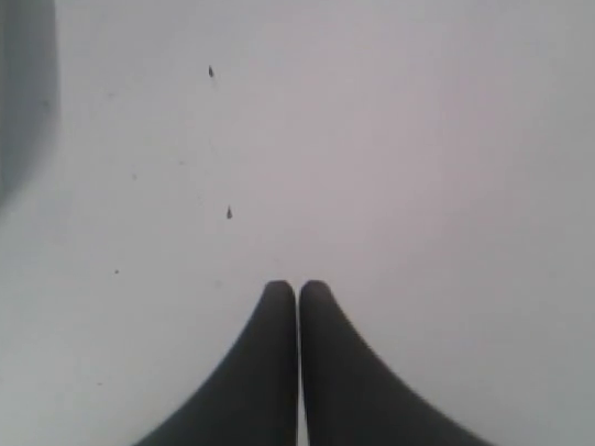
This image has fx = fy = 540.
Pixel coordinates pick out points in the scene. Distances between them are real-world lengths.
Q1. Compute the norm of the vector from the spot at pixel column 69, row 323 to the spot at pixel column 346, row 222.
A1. 12.3 cm or so.

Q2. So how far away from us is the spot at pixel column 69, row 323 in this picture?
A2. It's roughly 22.9 cm from the lens.

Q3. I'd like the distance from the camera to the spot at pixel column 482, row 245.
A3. Approximately 22.3 cm.

